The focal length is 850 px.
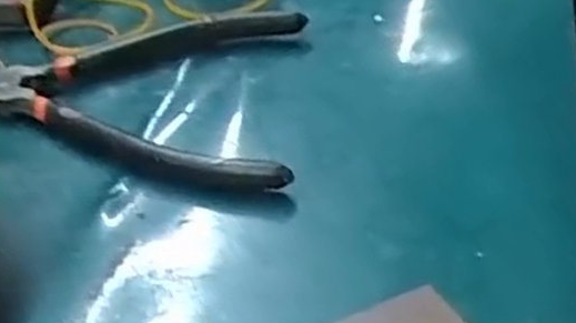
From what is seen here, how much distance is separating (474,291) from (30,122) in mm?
178

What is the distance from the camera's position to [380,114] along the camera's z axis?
327 mm

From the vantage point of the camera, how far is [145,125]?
32.9cm

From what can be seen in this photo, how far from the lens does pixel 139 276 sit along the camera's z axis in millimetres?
261

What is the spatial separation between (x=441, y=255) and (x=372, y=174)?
4.3 cm

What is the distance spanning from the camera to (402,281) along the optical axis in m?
0.261

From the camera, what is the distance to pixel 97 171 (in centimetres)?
30.7

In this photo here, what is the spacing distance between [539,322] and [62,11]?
0.265 metres

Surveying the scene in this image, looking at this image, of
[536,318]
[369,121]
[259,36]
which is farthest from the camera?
[259,36]

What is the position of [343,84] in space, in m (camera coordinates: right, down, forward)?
(0.022, -0.031, 0.341)

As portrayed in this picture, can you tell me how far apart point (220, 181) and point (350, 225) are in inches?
1.88

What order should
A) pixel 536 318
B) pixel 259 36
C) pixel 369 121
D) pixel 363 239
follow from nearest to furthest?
1. pixel 536 318
2. pixel 363 239
3. pixel 369 121
4. pixel 259 36

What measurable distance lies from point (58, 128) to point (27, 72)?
3.6 centimetres

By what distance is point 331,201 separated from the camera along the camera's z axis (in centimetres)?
28.8

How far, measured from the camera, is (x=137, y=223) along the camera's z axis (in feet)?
0.933

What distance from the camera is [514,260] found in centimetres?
26.5

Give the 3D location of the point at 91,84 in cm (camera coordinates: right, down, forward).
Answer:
(-8.0, -3.1, 34.5)

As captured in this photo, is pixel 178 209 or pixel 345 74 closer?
pixel 178 209

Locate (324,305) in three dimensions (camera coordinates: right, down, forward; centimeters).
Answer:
(1.1, 4.3, 25.4)

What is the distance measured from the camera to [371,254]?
26.8 cm

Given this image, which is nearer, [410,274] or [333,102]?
[410,274]
